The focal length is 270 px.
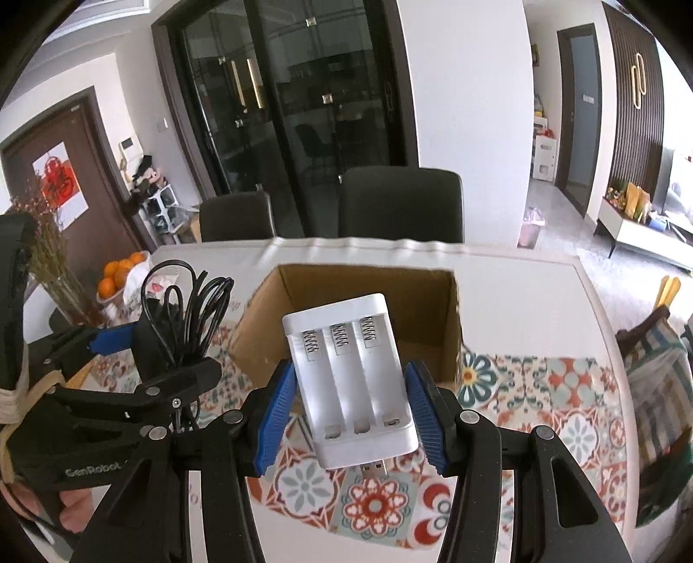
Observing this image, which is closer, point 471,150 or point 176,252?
point 176,252

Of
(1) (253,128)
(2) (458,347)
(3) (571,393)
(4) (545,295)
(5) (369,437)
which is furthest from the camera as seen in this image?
(1) (253,128)

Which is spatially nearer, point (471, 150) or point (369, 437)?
point (369, 437)

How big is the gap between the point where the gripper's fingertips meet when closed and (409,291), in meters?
0.213

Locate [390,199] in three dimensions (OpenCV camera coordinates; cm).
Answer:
(11.7, -28.9, 73.8)

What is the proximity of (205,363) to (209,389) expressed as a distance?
15mm

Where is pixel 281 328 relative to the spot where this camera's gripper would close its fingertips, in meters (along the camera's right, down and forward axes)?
(-0.101, 0.008, 0.247)

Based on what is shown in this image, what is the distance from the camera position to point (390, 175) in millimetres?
715

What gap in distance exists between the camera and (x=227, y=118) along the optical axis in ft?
4.524

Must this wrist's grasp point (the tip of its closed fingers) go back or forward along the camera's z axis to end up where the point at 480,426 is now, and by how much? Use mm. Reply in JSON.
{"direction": "back", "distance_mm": 63}

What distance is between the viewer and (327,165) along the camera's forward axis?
57.90 inches

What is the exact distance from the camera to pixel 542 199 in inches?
86.20

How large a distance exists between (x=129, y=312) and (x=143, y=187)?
169.4cm

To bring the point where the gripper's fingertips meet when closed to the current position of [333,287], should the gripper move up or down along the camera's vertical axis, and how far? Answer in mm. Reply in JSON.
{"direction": "up", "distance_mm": 51}

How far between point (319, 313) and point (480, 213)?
1477 millimetres

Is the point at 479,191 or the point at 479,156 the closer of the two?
the point at 479,156

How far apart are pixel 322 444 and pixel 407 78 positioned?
137.0 cm

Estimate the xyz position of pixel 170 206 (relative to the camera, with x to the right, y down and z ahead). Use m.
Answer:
(-1.450, -0.742, 1.705)

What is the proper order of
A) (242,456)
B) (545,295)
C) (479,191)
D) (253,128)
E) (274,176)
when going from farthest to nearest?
(274,176) > (253,128) > (479,191) > (545,295) > (242,456)

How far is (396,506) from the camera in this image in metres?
0.243

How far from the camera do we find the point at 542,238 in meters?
1.711

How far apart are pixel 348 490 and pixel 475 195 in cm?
142.3

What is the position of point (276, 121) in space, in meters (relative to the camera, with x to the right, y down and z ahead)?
(-0.444, -1.060, 1.302)

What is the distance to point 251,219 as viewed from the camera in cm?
77.7

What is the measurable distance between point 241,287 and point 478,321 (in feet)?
1.669

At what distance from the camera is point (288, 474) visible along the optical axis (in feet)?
0.951

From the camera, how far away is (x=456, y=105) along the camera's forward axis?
93.5cm
